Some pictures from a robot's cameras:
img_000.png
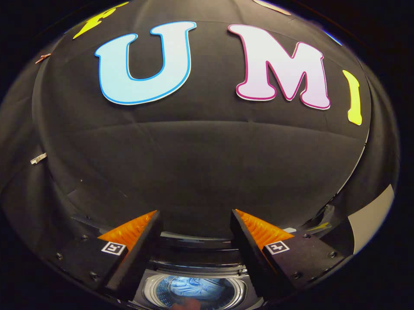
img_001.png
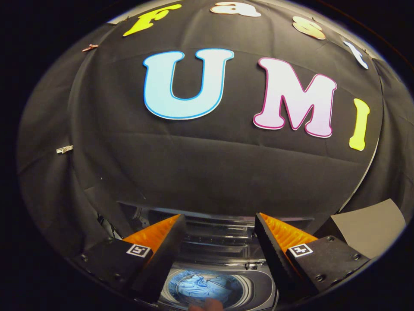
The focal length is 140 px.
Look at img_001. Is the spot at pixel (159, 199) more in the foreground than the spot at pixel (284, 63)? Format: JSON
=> {"answer": false}
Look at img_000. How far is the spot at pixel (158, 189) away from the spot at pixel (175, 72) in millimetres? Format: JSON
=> {"answer_mm": 454}
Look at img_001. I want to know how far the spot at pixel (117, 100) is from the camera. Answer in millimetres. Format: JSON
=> {"answer_mm": 443}
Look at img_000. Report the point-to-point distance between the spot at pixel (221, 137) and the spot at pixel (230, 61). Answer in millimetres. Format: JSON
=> {"answer_mm": 242}
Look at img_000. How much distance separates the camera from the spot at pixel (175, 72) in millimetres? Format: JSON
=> {"answer_mm": 290}
